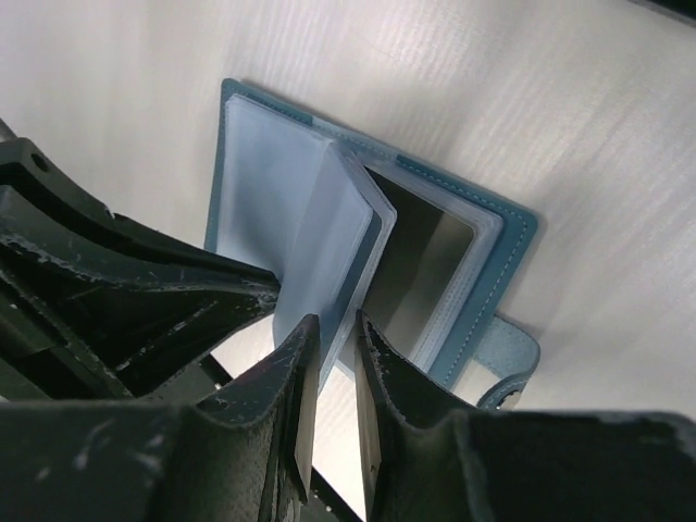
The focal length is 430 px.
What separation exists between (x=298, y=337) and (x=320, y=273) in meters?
0.044

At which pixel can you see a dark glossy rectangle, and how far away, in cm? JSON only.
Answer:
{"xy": [419, 256], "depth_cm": 16.6}

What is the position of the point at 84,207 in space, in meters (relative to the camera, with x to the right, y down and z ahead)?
(-0.100, -0.022, 0.160)

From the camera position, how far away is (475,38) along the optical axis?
0.460 ft

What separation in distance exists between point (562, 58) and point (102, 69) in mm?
276

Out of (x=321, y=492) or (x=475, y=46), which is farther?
(x=321, y=492)

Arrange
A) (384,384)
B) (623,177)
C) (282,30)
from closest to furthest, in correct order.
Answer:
1. (384,384)
2. (623,177)
3. (282,30)

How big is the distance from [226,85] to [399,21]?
0.098 metres

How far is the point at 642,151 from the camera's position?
121mm

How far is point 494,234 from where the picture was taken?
5.92 inches

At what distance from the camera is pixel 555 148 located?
0.134 meters

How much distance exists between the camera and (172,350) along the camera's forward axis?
0.611ft

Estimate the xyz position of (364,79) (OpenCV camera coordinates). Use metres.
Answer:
(0.007, -0.073, 0.167)

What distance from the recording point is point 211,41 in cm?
21.1

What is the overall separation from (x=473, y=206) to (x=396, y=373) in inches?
3.21

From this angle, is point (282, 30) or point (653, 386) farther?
point (282, 30)

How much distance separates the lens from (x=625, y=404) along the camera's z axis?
0.458 ft

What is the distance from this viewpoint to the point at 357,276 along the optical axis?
137 millimetres
